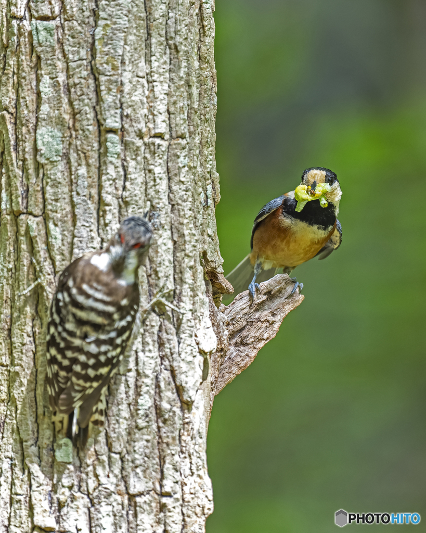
[INFO] the broken branch stub z distance from camera: 38.4 centimeters
[INFO] true width of the varied tit: 5.7 centimeters
[INFO] more remote of the varied tit and the perching bird @ <94, 325>: the varied tit
[INFO] the broken branch stub tip-to-tip length: 9.0 centimeters
[INFO] the broken branch stub_width: 3.5 centimeters
[INFO] straight-line distance the perching bird @ <94, 325> to the varied tit @ <292, 230>: 19.8 centimeters
